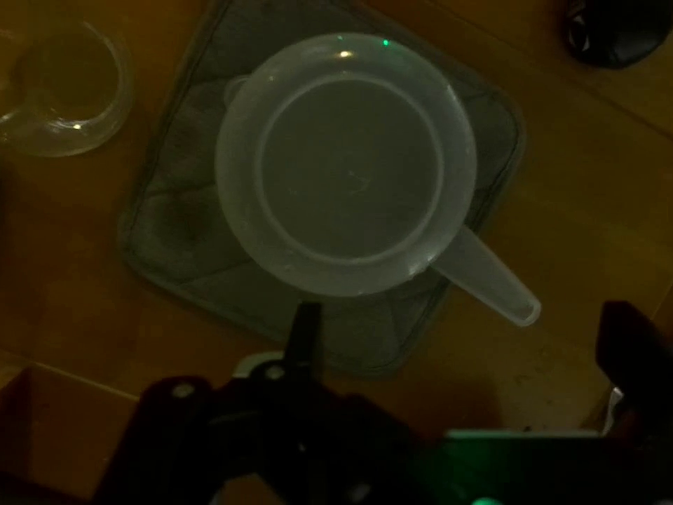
- Distance of point (317, 48) relative to point (516, 394) (m)?
= 0.284
- I need to know which of point (317, 48) and point (223, 313) is farther from the camera.
= point (223, 313)
- Point (483, 26) is how far from point (223, 313) (m)?
= 0.242
- Where along the depth axis is point (483, 26), counting from the camera (m)?
= 0.311
- Check whether the distance from the camera to point (158, 24) exceeds 0.1m. True or false?
= true
- Report the depth value at point (217, 374). Answer in m.
= 0.347
